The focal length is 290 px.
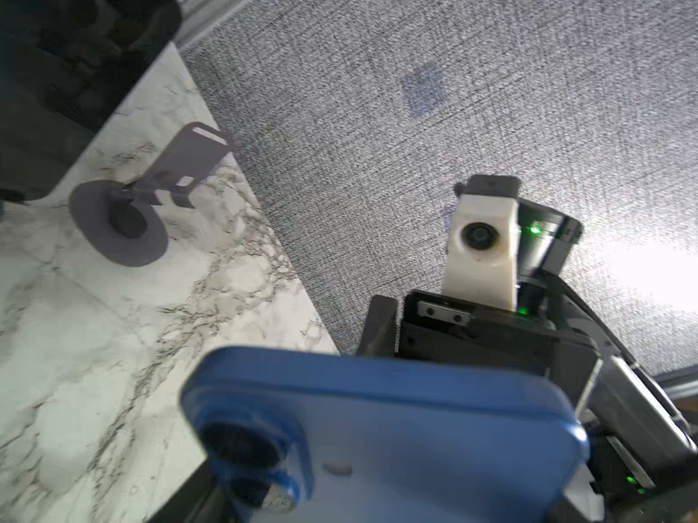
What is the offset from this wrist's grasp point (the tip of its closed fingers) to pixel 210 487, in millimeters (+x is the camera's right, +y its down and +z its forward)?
(-33, -10, -32)

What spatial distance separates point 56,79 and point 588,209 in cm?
71.8

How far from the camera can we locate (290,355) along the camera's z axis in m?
0.05

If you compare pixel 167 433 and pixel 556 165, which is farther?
pixel 556 165

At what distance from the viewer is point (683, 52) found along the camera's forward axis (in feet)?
1.47

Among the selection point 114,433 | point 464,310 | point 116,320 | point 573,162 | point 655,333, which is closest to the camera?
point 464,310

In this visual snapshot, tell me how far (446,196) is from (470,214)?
0.44 metres

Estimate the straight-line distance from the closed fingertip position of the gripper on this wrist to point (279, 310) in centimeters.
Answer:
41.3

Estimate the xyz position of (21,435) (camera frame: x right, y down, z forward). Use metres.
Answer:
(-0.197, 0.098, 0.184)

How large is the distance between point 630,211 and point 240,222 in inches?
27.99

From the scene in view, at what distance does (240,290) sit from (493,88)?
526 mm

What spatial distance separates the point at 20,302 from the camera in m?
0.21

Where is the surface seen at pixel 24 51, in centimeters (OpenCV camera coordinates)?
(-14.4, -8.7, 14.1)

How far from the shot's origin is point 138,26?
15.7 centimetres

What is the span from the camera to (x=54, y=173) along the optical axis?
188 millimetres

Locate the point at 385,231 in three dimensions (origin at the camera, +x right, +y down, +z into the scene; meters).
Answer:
(0.080, -0.058, 0.614)

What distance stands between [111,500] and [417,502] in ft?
0.85

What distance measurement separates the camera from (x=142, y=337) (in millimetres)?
270

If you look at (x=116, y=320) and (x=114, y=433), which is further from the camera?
(x=116, y=320)

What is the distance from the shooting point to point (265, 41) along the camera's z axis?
0.54 meters

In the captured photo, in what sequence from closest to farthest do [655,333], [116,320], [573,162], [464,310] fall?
[464,310] → [116,320] → [573,162] → [655,333]

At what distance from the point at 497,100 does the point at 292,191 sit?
41.5 centimetres

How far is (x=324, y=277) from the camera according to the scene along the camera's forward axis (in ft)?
2.19

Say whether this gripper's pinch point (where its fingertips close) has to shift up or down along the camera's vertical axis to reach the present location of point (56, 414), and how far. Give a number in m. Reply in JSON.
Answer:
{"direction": "down", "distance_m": 0.042}

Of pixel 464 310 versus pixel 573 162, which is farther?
pixel 573 162

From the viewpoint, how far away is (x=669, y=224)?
1.728 feet

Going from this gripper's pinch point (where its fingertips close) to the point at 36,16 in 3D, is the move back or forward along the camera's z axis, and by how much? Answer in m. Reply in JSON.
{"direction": "forward", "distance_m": 0.043}
